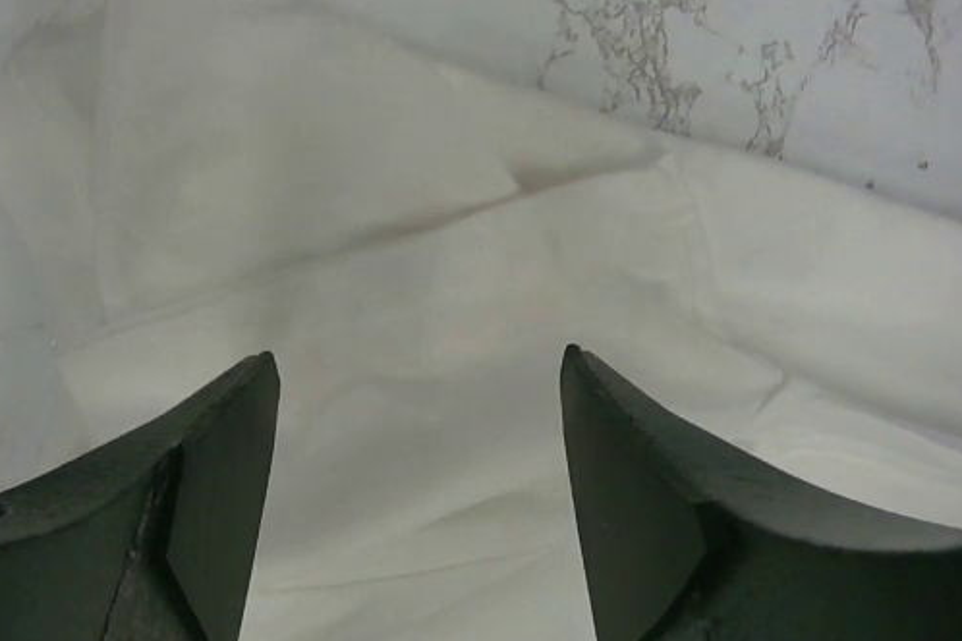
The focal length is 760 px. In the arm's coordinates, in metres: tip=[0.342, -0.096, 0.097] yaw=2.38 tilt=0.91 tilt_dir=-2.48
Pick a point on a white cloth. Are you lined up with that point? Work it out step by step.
White cloth: at (234, 174)
Going straight down, the gripper lands at: (371, 348)
Gap right in the picture ≈ -0.038 m
Gap up in the picture ≈ 0.049 m
Picture right, in the arm's axes = (cos(yaw), sin(yaw)) = (cos(2.38), sin(2.38)) = (-0.724, 0.690)
Picture up, in the arm's axes = (-sin(yaw), cos(yaw)) = (-0.690, -0.724)
Move = gap right × picture right + gap up × picture up = -0.038 × (-0.724, 0.690) + 0.049 × (-0.690, -0.724) = (-0.006, -0.062) m
New position = tip + move = (0.342, -0.096) + (-0.006, -0.062) = (0.336, -0.158) m
Length of the move = √((-0.006)² + (-0.062)²) = 0.062 m
Lined up (within 0.02 m)? 0.062 ≥ 0.02, so no
